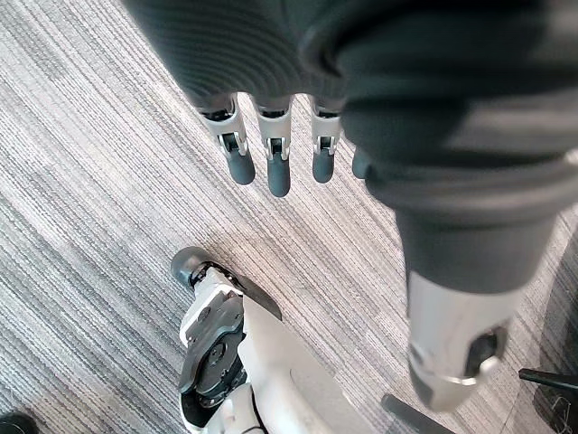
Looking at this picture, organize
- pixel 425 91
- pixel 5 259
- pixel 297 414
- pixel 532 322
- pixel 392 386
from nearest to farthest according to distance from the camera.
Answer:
pixel 425 91 → pixel 297 414 → pixel 5 259 → pixel 392 386 → pixel 532 322

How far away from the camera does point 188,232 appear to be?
1.457 ft

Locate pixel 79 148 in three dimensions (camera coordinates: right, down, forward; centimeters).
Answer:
(-33.3, -11.6, 41.6)

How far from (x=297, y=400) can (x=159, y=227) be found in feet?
1.338

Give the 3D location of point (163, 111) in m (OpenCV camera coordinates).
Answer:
(-0.222, -0.187, 0.452)

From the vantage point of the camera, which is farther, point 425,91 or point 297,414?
point 297,414

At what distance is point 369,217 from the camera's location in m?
0.534

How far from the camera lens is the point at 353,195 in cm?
53.0

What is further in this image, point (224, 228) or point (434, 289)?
point (224, 228)

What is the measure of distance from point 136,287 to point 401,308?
1.540ft

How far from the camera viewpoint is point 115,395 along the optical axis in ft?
1.314

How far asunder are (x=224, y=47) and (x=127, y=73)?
1.647 feet

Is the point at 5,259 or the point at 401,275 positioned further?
the point at 401,275

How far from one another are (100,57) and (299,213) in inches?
15.95

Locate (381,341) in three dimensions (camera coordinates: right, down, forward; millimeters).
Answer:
(158, 218, 508)

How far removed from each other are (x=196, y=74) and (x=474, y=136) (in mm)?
68

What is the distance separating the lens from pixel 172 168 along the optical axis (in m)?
0.448

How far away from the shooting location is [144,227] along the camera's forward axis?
0.431 m

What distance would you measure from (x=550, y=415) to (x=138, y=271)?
35.69 inches

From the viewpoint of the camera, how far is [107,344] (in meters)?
0.405

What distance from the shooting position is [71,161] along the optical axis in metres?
0.413

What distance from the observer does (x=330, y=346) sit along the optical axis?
0.477m

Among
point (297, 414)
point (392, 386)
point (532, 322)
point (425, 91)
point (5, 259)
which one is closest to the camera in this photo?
point (425, 91)
